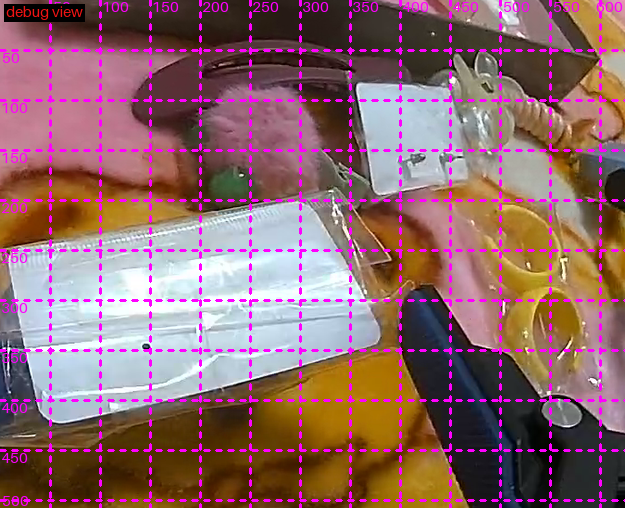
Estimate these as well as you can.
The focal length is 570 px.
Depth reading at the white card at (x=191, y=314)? 10.2 centimeters
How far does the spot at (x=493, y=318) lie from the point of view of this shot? 20.1 centimeters
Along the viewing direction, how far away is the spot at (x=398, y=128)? 20.6 centimeters
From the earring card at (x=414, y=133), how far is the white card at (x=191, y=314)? 13.8 centimeters
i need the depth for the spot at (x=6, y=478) 11.3 centimeters
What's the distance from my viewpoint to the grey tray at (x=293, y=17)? 21.1 centimeters
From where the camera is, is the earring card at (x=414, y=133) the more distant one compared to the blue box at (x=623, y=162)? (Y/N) N
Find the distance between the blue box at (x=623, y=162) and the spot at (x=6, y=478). 28.2 centimeters
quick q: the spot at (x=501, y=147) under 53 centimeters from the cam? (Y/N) Y
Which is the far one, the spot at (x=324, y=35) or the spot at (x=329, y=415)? the spot at (x=324, y=35)
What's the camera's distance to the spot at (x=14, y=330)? 9.3 centimeters
